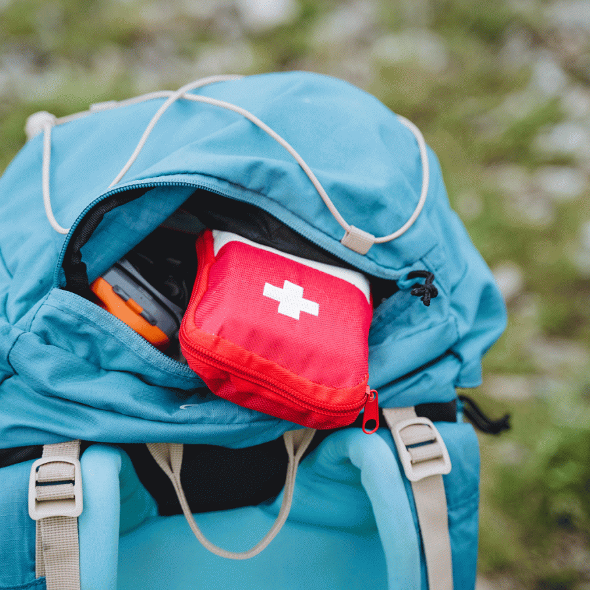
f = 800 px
* **required jaw opening for the plastic buckle near (58,503):** 3.5cm
* **width of the red first aid kit:** 11.2cm
* **true width of the tan strap loop:** 9.7cm
* **the red first aid kit long side:** 15.6cm
